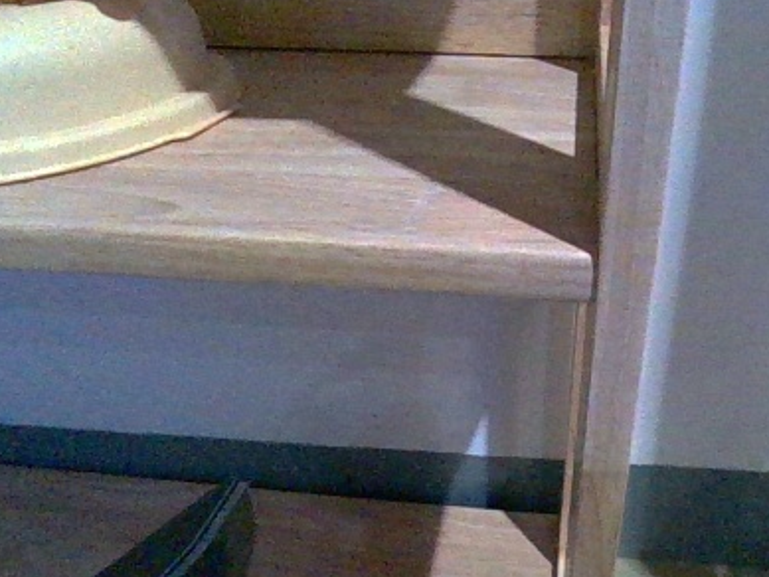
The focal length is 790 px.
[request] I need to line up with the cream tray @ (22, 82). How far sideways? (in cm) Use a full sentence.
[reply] In the left-right direction, the cream tray @ (22, 82) is displaced from the claw by 17.3 centimeters left.
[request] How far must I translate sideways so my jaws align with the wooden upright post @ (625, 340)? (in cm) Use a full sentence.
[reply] The left/right displacement of the wooden upright post @ (625, 340) relative to the tool tip is 3.2 centimeters right.
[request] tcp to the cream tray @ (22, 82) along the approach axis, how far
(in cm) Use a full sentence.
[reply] Projected onto the approach axis, the distance from the fingertips to the cream tray @ (22, 82) comes to 20.5 centimeters.
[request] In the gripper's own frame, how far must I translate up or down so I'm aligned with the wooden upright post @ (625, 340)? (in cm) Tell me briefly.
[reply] The gripper should go 5.3 centimeters down.
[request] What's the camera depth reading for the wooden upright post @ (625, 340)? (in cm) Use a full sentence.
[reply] Relative to the camera, the wooden upright post @ (625, 340) sits at a depth of 24.9 centimeters.
